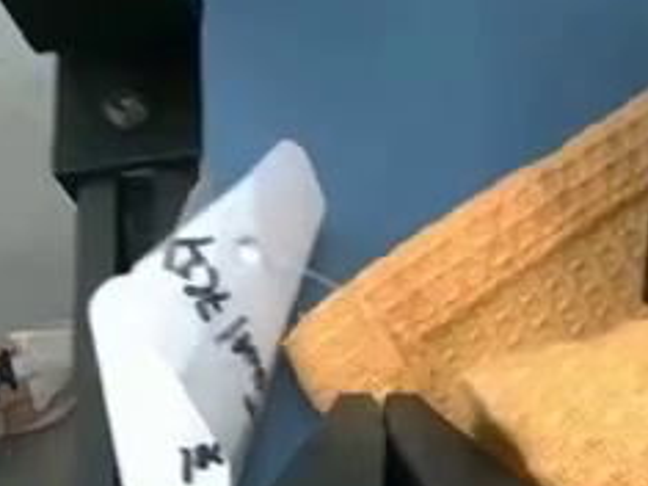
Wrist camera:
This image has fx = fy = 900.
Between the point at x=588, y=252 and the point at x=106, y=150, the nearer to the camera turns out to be the point at x=588, y=252.
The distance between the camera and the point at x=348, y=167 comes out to 13.2 cm.
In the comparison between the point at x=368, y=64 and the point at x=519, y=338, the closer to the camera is the point at x=519, y=338.
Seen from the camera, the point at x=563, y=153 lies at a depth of 12.1 cm.
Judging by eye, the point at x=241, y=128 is 13.6 cm from the camera.
